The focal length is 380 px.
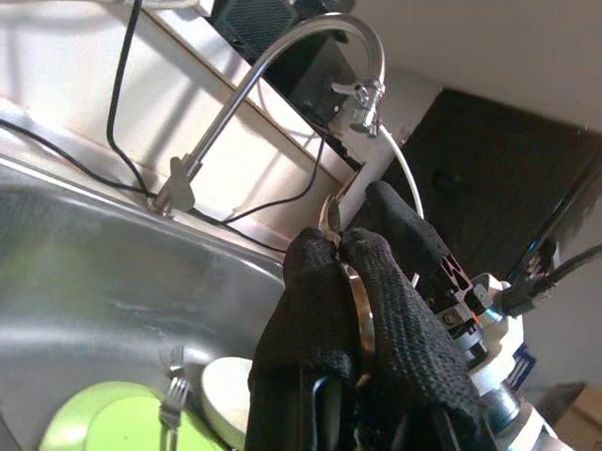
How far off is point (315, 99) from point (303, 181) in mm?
167

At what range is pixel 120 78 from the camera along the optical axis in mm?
384

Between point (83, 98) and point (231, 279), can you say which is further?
point (231, 279)

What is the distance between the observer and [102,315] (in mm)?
468

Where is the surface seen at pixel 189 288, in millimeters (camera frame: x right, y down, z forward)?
(-167, 91, 556)

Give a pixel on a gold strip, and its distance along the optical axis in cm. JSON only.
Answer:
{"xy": [364, 315], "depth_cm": 6.5}

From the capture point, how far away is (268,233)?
0.789 m

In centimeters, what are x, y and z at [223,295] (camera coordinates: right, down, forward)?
(-12.6, 10.9, 60.1)

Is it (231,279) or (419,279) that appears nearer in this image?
(419,279)

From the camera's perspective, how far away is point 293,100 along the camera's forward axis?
68.5 cm

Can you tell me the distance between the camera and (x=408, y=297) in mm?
66

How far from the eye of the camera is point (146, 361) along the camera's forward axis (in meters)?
0.511

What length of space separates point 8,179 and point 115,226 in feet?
0.378

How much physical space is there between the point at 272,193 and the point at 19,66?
0.434 metres

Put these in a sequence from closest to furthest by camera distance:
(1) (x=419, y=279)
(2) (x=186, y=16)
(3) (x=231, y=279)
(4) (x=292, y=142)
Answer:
(1) (x=419, y=279) → (2) (x=186, y=16) → (3) (x=231, y=279) → (4) (x=292, y=142)

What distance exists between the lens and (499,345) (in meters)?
0.188

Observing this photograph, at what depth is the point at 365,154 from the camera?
31.10 inches

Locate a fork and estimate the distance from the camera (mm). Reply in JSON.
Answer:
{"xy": [174, 396], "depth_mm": 463}

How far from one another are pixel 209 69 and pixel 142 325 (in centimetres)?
36.7
